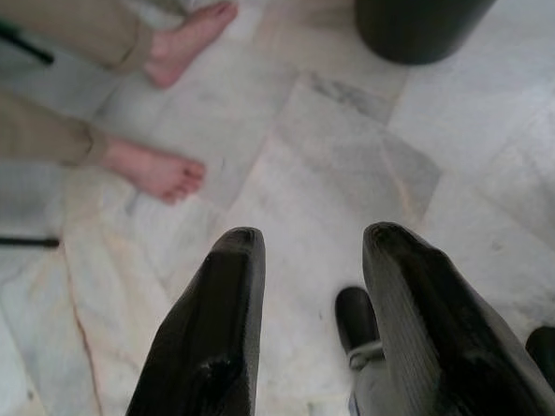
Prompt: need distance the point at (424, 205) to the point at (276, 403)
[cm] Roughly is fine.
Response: 44 centimetres.

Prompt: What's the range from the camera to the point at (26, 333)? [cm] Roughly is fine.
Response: 78 centimetres.

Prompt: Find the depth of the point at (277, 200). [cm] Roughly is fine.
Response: 73 centimetres.

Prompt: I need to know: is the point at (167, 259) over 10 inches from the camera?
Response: Yes.

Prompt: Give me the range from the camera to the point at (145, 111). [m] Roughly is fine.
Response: 0.83 metres.

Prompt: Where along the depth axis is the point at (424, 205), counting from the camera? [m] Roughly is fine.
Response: 0.68 metres.

